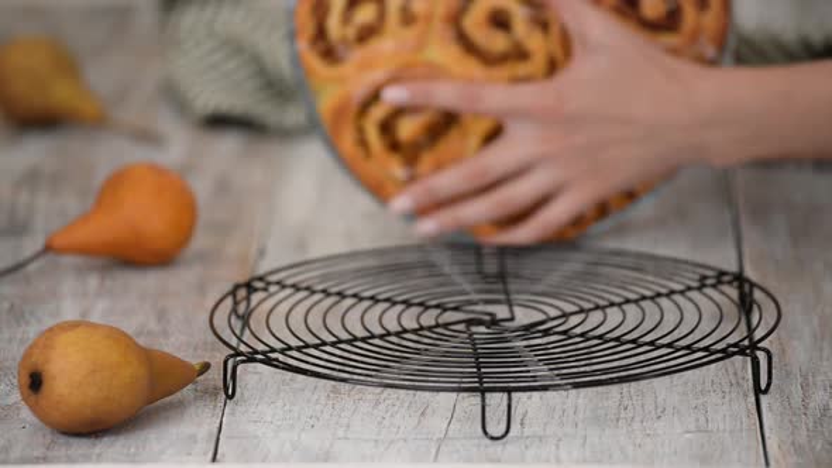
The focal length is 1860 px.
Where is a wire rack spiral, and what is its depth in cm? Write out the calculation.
Location: (494, 317)
Edges: (210, 322), (777, 317)
Apparent size = √((777 - 210)² + (322 - 317)²) = 567 px
Physical size ≈ 30.8 cm
Depth = focal length × physical size / apparent size = 1860 × 30.8 / 567 = 101.0 cm
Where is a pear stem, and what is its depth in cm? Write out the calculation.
Location: (136, 130)
Edges: (107, 120), (164, 140)
Apparent size = √((164 - 107)² + (140 - 120)²) = 60 px
Physical size ≈ 4.4 cm
Depth = focal length × physical size / apparent size = 1860 × 4.4 / 60 = 136.4 cm
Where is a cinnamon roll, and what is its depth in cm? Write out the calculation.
Location: (399, 130)
Edges: (325, 123), (492, 138)
Apparent size = √((492 - 325)² + (138 - 123)²) = 168 px
Physical size ≈ 9.8 cm
Depth = focal length × physical size / apparent size = 1860 × 9.8 / 168 = 108.5 cm
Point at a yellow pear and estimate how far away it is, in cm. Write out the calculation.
Location: (96, 377)
Edges: (17, 379), (206, 371)
Apparent size = √((206 - 17)² + (379 - 371)²) = 189 px
Physical size ≈ 9.0 cm
Depth = focal length × physical size / apparent size = 1860 × 9.0 / 189 = 88.6 cm
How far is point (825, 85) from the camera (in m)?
1.046
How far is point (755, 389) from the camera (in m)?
0.932
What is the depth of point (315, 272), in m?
1.089
